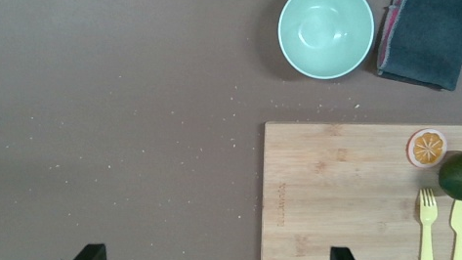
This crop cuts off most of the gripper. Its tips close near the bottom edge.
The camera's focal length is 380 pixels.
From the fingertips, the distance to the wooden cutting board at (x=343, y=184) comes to 41.1 cm.
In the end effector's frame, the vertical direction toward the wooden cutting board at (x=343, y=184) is down.
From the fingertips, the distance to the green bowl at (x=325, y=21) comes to 40.2 cm.
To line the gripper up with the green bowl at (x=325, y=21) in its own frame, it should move 11.9 cm right and 14.8 cm up.
